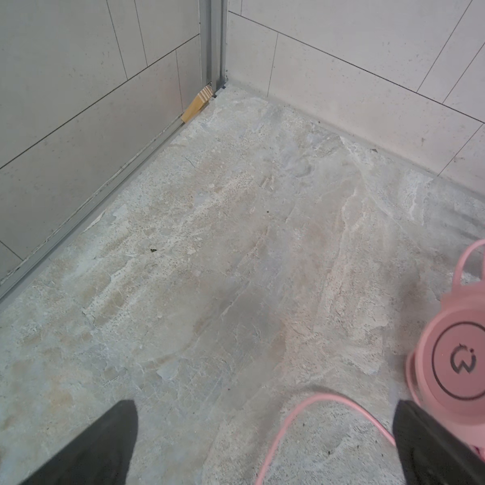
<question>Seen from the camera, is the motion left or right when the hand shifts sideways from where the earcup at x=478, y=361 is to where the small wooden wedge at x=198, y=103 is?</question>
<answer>left</answer>
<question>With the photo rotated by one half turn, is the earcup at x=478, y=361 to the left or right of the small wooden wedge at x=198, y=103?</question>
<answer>left</answer>
